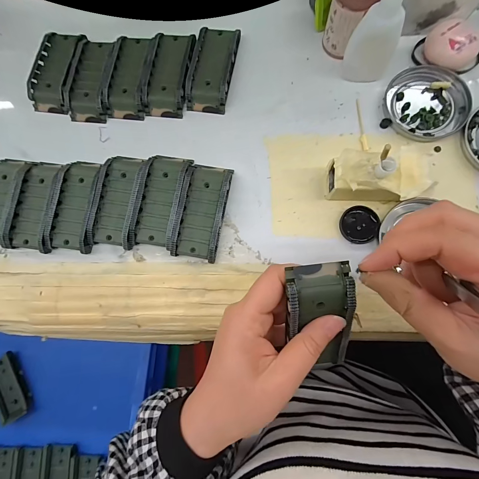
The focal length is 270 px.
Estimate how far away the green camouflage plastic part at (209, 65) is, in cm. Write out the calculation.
Endpoints: (219, 30), (202, 112)
True size ≈ 9.2 cm
Size in the image = √((219 − 202)² + (112 − 30)²) = 84 px
Distance = focal length × true size ÷ size in the image = 270 × 9.2 ÷ 84 = 29.6 cm
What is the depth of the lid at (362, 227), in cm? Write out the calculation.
Endpoints: (339, 224), (380, 224)
True size ≈ 4.0 cm
Size in the image = 380 − 339 = 41 px
Distance = focal length × true size ÷ size in the image = 270 × 4.0 ÷ 41 = 26.3 cm
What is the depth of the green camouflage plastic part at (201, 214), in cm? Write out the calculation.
Endpoints: (212, 167), (194, 257)
True size ≈ 9.0 cm
Size in the image = √((212 − 194)² + (257 − 167)²) = 92 px
Distance = focal length × true size ÷ size in the image = 270 × 9.0 ÷ 92 = 26.4 cm
